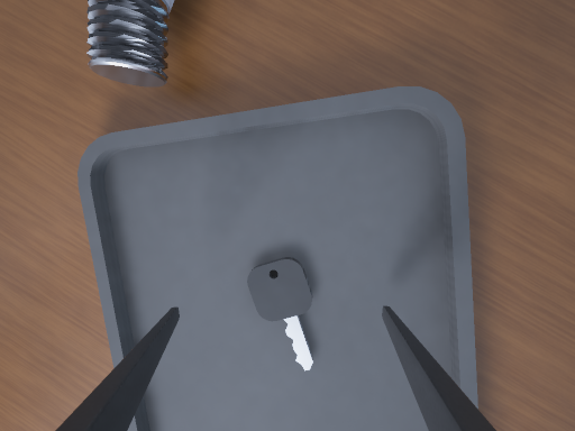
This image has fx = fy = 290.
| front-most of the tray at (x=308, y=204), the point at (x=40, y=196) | the tray at (x=308, y=204) |
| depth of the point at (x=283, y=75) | 11.9 cm |
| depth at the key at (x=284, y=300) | 12.4 cm |
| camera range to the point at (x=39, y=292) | 15.0 cm |
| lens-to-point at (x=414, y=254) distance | 11.7 cm |
